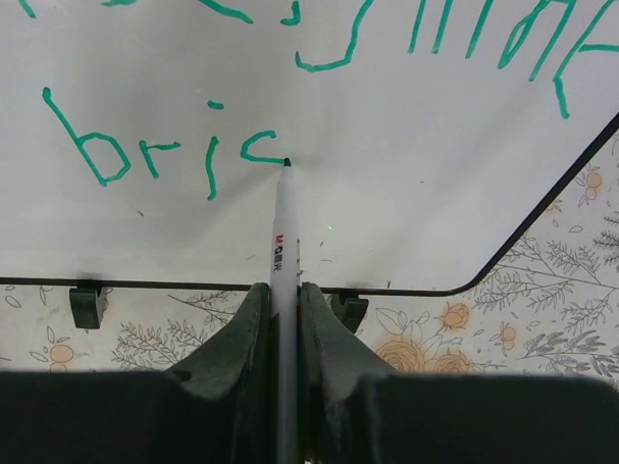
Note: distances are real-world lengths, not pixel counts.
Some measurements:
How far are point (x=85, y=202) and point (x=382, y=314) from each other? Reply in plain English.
My estimate is 7.7 in.
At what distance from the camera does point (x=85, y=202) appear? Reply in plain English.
7.5 in, roughly.
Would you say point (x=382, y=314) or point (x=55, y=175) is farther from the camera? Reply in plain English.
Point (x=382, y=314) is deeper.
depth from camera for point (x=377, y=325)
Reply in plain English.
The depth is 11.7 in.
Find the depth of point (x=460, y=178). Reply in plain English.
The camera is 8.1 in from point (x=460, y=178).
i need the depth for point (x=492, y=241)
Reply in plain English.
Point (x=492, y=241) sits about 9.7 in away.
